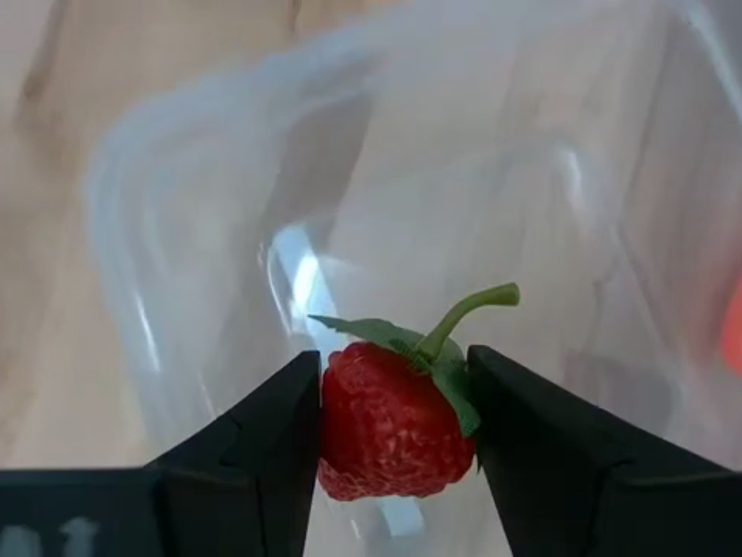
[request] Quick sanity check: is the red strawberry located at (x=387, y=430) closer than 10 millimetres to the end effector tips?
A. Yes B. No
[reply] B
